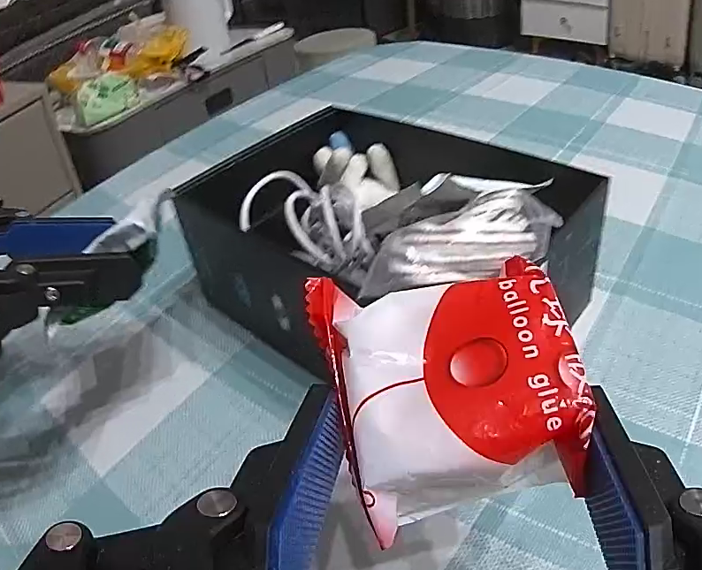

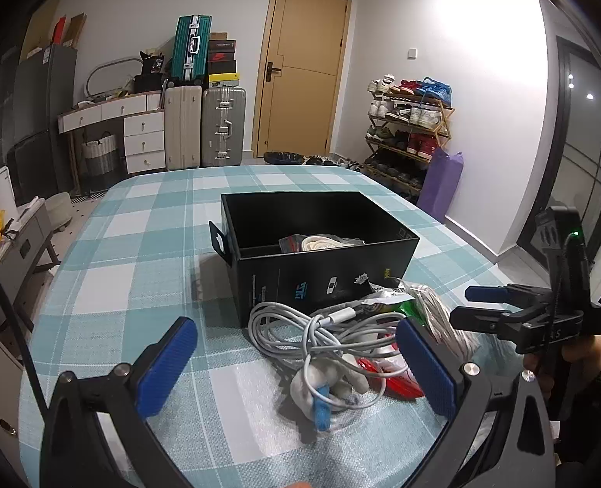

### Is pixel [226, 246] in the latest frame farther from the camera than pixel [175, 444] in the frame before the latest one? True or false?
false

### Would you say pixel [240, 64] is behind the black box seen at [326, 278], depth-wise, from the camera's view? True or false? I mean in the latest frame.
true

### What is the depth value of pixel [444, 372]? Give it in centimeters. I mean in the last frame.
6.1 cm

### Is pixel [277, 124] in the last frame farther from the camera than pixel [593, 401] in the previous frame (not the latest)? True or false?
true

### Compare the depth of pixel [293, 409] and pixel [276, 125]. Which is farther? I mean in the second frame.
pixel [276, 125]

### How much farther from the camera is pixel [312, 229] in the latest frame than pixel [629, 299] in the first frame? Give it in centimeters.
4.7 cm

